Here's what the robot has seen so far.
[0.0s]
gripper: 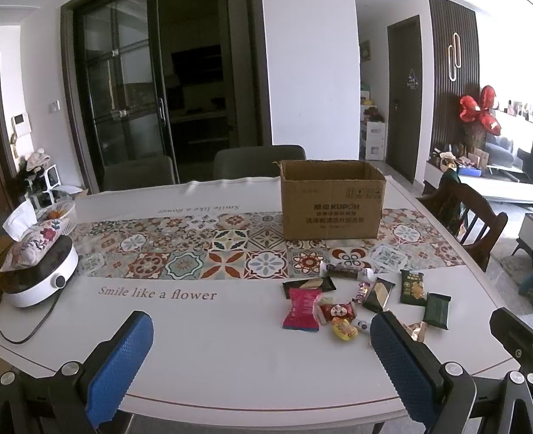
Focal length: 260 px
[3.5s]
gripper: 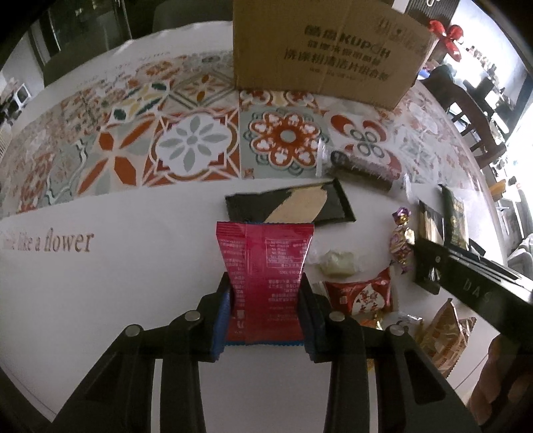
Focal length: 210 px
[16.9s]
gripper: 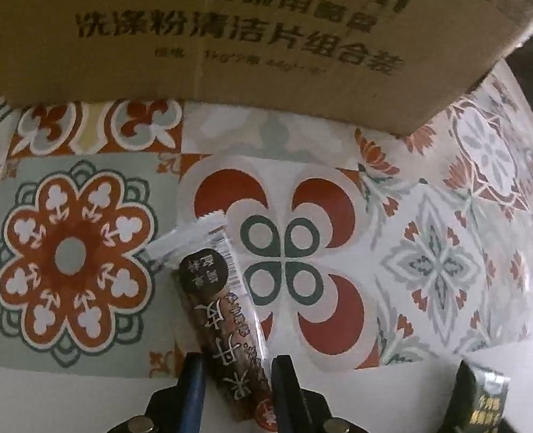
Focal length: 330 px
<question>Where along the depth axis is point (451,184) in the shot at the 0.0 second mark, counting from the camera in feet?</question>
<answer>about 2.6 ft</answer>
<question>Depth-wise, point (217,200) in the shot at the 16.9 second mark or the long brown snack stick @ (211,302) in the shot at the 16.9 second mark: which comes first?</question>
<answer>the long brown snack stick @ (211,302) in the shot at the 16.9 second mark</answer>
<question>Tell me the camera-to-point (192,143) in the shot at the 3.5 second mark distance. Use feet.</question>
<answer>about 0.5 ft</answer>
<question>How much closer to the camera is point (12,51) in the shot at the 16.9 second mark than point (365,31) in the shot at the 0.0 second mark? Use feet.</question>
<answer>10.7 ft</answer>
